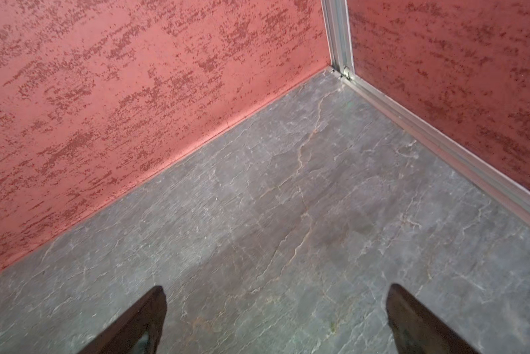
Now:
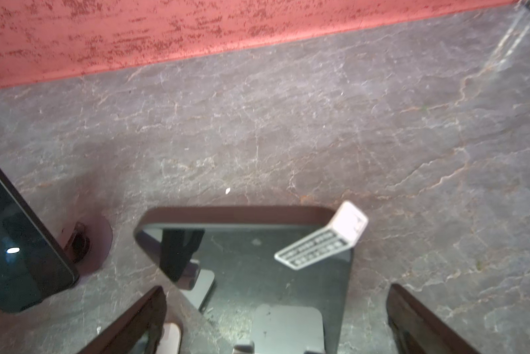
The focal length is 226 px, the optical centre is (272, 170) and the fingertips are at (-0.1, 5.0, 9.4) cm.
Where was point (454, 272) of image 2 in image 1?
[316, 343]
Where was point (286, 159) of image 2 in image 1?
[178, 286]
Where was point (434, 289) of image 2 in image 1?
out of view
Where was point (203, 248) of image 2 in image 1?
out of view
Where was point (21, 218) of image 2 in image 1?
out of view
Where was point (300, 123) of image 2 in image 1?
[187, 243]
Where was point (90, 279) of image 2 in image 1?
out of view
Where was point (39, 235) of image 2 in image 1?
out of view
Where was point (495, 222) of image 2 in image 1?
[338, 274]
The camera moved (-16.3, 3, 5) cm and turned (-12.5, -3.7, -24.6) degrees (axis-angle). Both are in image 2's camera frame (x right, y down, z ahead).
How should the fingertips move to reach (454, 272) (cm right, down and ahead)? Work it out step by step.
In image 1: (316, 343)
Lens distortion: small
Corrected for the turn = (316, 343) rotated by (12.5, 3.7, 24.6) degrees = (267, 282)
Shift in x = 267 − 454 = -187 px
Pixels from centre = 267 − 272 = -5 px
Depth = (focal length × move right − pixels from centre × move ahead) / shift = (226 × (-16.3) − (-5) × 5) / (-187) = (-3683.8 − (-25)) / (-187) = -3658.8 / (-187) = 19.6 cm
Right of the camera ≈ 15.9 cm
Down from the camera ≈ 8.4 cm
From the fingertips = (right, down, depth) − fingertips = (15.9, 8.4, 19.6) − (-0.1, 5.0, 9.4) = (16.0, 3.4, 10.2) cm
Would closing now pinch that exact spot? no
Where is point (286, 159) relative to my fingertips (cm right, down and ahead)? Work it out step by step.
In image 1: (178, 286)
Lens distortion: small
Corrected for the turn = (178, 286) rotated by (12.5, 3.7, 24.6) degrees = (173, 187)
Shift in x = 173 − 286 = -113 px
Pixels from centre = 173 − 272 = -99 px
Depth = (focal length × move right − pixels from centre × move ahead) / shift = (226 × (-16.3) − (-99) × 5) / (-113) = (-3683.8 − (-495)) / (-113) = -3188.8 / (-113) = 28.2 cm
Right of the camera ≈ 1.7 cm
Down from the camera ≈ -1.2 cm
From the fingertips = (right, down, depth) − fingertips = (1.7, -1.2, 28.2) − (-0.1, 5.0, 9.4) = (1.8, -6.2, 18.8) cm
Would closing now pinch that exact spot? no
